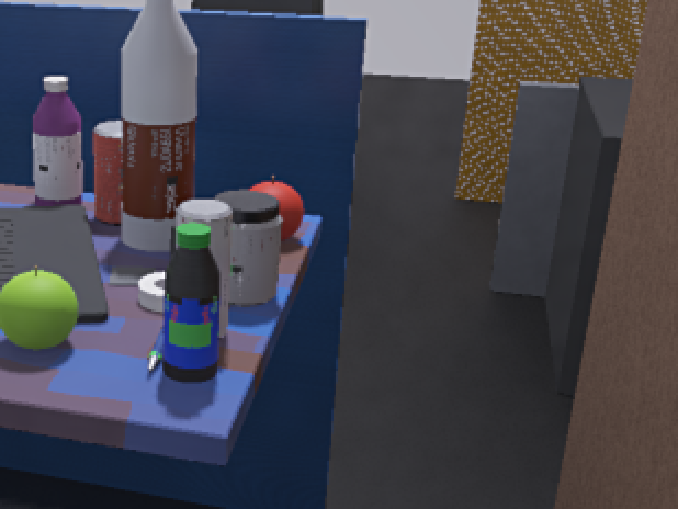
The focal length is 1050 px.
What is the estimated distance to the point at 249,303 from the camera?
43.45 inches

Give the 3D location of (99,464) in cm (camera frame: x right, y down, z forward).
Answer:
(-44.9, 39.8, 193.8)

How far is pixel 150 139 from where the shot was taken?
1.187m

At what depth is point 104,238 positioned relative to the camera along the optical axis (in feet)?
4.156

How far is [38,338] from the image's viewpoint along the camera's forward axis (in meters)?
0.946

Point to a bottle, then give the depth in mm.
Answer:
[58,148], 1316 mm

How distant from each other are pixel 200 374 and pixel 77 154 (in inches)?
20.13

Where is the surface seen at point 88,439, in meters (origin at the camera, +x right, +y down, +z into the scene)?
(-0.215, 0.161, 0.885)

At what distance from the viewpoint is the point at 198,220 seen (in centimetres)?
97.0

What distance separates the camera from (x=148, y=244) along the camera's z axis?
48.60 inches

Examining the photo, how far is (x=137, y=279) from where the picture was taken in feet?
3.769

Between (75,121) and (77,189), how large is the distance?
9.3 centimetres

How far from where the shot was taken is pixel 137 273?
1166 mm
